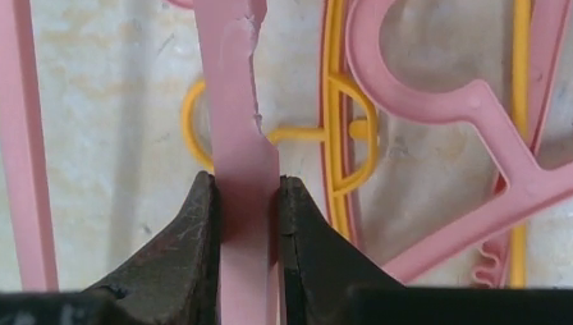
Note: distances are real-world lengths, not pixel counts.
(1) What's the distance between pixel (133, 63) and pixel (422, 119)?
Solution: 176 millimetres
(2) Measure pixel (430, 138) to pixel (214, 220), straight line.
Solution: 191 millimetres
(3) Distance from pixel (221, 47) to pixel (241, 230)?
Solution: 40 millimetres
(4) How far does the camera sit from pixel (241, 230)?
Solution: 102 millimetres
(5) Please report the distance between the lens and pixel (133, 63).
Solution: 327 millimetres
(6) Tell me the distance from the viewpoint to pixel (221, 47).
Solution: 117 millimetres
